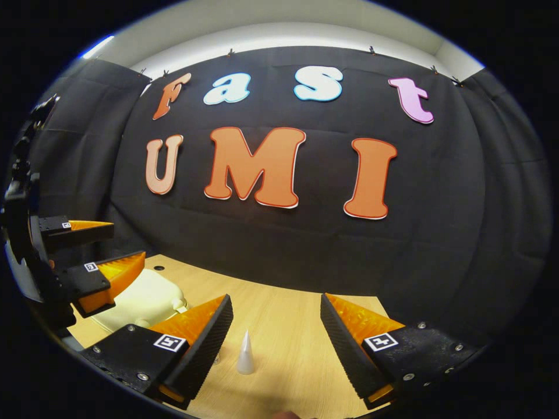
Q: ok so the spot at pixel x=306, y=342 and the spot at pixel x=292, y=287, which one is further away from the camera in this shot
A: The spot at pixel x=292, y=287
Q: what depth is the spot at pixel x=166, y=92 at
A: Roughly 0.769 m
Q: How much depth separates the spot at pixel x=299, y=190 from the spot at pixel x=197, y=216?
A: Roughly 0.113 m
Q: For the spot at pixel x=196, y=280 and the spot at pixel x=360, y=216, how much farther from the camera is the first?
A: Roughly 0.106 m
